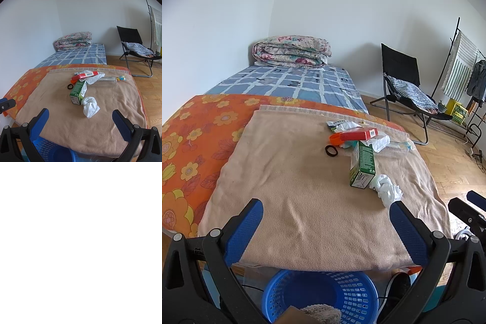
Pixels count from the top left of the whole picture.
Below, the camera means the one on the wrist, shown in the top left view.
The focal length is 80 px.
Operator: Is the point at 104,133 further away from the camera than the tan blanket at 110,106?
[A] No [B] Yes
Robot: A
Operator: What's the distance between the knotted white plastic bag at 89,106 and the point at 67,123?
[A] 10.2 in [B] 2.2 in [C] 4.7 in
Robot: C
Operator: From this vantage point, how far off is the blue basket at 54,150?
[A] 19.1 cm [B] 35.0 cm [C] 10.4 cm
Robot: B
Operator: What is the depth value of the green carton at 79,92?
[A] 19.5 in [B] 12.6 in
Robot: B
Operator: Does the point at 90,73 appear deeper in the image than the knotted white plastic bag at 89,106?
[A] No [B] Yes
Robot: B
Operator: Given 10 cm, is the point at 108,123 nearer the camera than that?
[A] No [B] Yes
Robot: A
